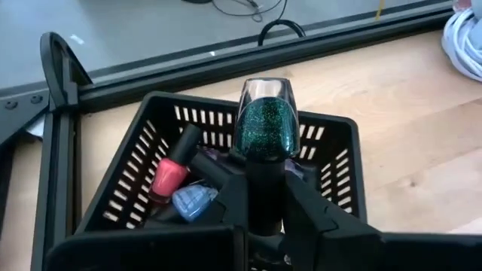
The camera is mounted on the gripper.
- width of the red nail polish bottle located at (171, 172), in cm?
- Somewhere near 1.8 centimetres.
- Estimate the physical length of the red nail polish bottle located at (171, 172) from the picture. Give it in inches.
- 2.4 inches.
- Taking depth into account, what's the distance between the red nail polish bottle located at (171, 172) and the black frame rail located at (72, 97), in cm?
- roughly 12.7 centimetres
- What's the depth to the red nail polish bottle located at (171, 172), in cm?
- Around 17.4 centimetres.
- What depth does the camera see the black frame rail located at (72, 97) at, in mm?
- Depth: 217 millimetres.
